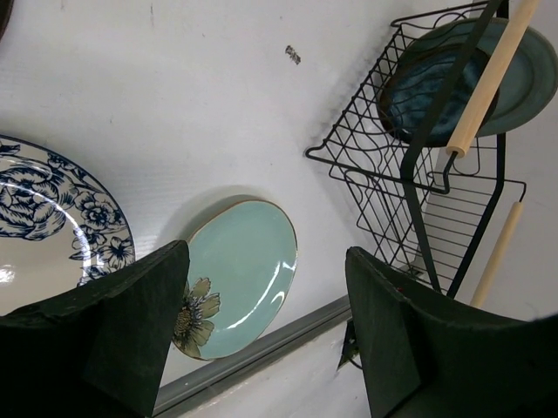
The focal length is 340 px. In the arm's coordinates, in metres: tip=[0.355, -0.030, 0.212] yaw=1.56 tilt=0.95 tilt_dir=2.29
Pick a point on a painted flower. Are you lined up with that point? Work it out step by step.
Painted flower: at (200, 305)
Where the gripper would land, going straight down: (98, 180)
Gap right in the image ~ 0.088 m
Gap up in the image ~ -0.158 m
Image right, in the arm's axes = (cos(yaw), sin(yaw)) = (cos(1.56), sin(1.56)) = (0.011, 1.000)
Image up, in the arm's axes = (-sin(yaw), cos(yaw)) = (-1.000, 0.011)
Move = gap right * image right + gap up * image up = 0.088 * (0.011, 1.000) + (-0.158) * (-1.000, 0.011) = (0.159, 0.086) m
New position = tip + move = (0.355, -0.030) + (0.159, 0.086) = (0.514, 0.056) m
Distance to move = sqrt(0.159**2 + 0.086**2) = 0.181 m
Lined up (within 0.02 m)? 0.181 >= 0.02, so no
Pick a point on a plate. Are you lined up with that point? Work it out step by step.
Plate: at (242, 252)
Where the gripper would land, going straight down: (98, 180)
Gap right in the image ~ 0.148 m
Gap up in the image ~ -0.110 m
Image right, in the arm's axes = (cos(yaw), sin(yaw)) = (cos(1.56), sin(1.56)) = (0.011, 1.000)
Image up, in the arm's axes = (-sin(yaw), cos(yaw)) = (-1.000, 0.011)
Move = gap right * image right + gap up * image up = 0.148 * (0.011, 1.000) + (-0.110) * (-1.000, 0.011) = (0.112, 0.147) m
New position = tip + move = (0.355, -0.030) + (0.112, 0.147) = (0.467, 0.117) m
Distance to move = sqrt(0.112**2 + 0.147**2) = 0.185 m
Lined up (within 0.02 m)? 0.185 >= 0.02, so no
